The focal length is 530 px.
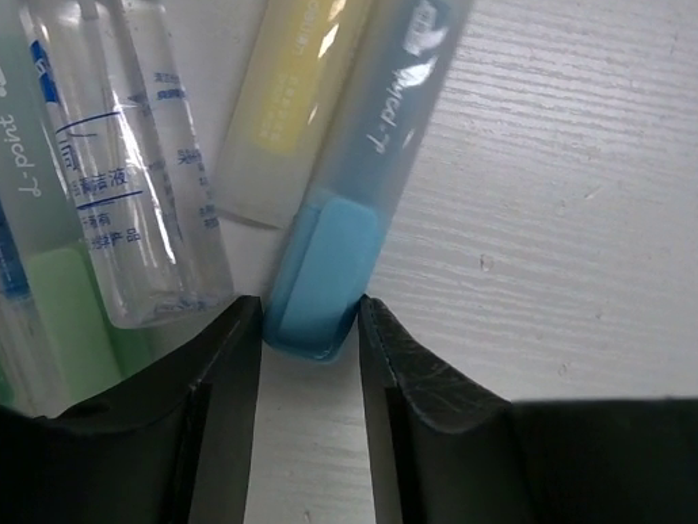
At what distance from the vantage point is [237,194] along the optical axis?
0.143m

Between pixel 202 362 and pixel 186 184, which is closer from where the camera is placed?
pixel 202 362

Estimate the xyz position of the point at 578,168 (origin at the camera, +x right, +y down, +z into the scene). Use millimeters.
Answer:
(65, -27, 152)

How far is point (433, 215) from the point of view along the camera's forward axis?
0.151 meters

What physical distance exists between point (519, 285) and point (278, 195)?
0.074 metres

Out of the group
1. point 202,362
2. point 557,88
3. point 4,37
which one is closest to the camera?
point 202,362

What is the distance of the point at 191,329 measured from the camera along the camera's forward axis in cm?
15.2

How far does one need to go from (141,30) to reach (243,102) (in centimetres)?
2.9

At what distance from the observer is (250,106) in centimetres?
13.4

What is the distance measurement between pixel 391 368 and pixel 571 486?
6.2cm

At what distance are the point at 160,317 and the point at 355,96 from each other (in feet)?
0.253

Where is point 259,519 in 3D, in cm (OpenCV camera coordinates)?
(-2.8, 7.9, 16.3)

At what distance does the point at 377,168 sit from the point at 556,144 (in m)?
0.054

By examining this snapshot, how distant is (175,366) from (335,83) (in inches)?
3.32

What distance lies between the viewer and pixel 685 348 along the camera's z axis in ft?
0.535

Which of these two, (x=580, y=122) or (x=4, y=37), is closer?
(x=4, y=37)

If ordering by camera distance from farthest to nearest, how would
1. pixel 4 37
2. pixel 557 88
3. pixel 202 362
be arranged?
pixel 557 88, pixel 4 37, pixel 202 362

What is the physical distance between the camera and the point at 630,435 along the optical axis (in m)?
0.033

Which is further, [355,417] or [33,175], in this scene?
[355,417]

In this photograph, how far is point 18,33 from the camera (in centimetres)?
12.0

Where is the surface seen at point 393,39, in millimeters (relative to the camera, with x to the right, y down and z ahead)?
(12, -60, 142)

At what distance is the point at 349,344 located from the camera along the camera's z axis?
156mm

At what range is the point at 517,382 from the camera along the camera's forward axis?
0.529 ft
